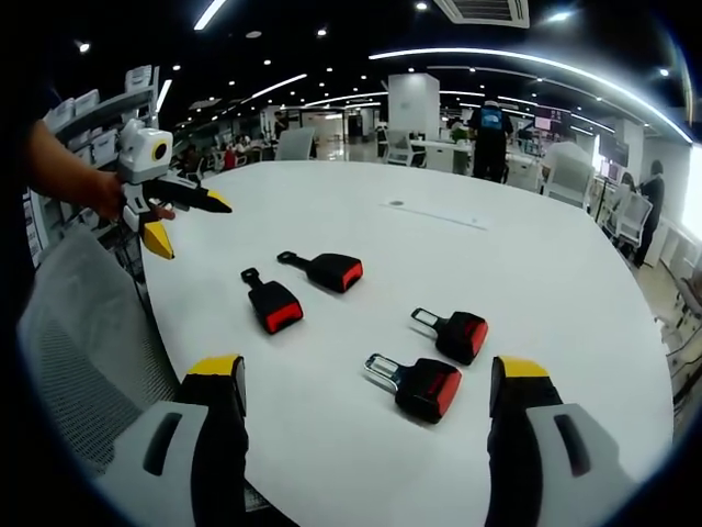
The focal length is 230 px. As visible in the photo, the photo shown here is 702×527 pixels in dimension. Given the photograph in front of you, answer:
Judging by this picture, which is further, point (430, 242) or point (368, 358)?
point (430, 242)

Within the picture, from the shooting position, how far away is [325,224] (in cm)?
53.8

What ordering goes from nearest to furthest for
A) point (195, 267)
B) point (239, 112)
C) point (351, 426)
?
point (351, 426), point (195, 267), point (239, 112)

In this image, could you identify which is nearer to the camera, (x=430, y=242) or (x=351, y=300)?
(x=351, y=300)

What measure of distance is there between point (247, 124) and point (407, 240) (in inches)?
286.34

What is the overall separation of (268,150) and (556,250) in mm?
5138

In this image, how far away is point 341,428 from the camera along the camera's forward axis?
0.162 meters

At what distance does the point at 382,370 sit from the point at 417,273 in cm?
18.9

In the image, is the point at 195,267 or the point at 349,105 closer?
the point at 195,267

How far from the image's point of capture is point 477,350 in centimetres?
20.5

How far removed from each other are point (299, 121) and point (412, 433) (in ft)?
23.122

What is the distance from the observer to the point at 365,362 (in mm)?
215

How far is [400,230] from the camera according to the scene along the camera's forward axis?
50.4 cm

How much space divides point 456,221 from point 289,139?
62.84 inches

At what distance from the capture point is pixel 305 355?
0.766ft

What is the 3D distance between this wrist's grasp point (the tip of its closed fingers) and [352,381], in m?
0.099

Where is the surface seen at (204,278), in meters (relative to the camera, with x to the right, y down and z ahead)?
(-0.280, 0.034, 0.358)

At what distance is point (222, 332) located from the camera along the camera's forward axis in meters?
0.254

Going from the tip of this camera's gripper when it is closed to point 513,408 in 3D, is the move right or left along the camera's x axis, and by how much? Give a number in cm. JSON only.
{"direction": "right", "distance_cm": 5.6}

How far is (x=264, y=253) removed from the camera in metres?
0.429

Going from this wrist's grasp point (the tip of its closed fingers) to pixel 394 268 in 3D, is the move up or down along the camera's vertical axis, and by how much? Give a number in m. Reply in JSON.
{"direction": "up", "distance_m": 0.047}

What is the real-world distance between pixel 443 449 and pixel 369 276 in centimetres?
26.5

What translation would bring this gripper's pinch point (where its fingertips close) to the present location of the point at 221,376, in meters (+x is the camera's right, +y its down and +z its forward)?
(-0.062, -0.012, -0.049)

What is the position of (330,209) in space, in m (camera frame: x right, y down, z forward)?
(-0.074, -0.139, 0.629)

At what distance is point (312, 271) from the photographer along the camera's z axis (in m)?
0.335

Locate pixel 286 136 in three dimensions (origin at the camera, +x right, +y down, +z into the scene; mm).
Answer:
(-577, -1002, 1647)

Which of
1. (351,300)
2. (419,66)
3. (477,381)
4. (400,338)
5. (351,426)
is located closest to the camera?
(351,426)
